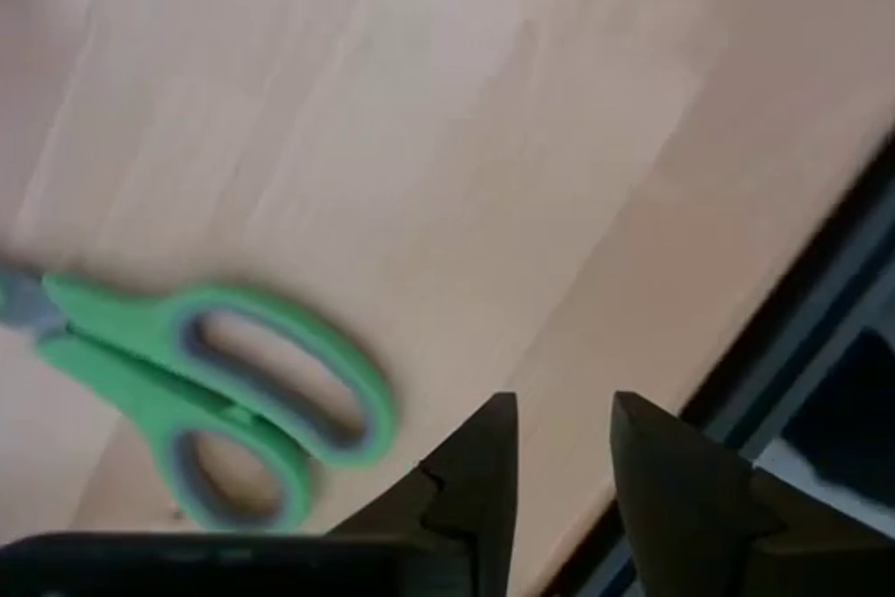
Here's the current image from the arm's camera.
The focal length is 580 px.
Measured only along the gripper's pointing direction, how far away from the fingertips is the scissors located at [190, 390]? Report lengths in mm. About 62 millimetres.
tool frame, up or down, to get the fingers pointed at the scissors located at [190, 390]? Down.
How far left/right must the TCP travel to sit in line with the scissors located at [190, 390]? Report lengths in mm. 105 millimetres left.
